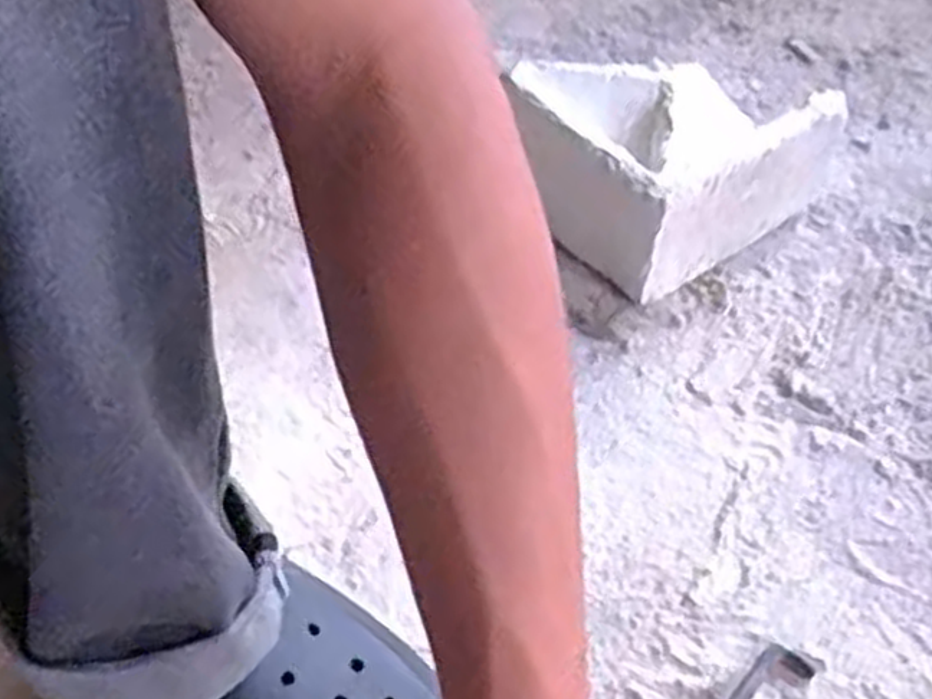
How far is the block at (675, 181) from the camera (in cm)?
77.3
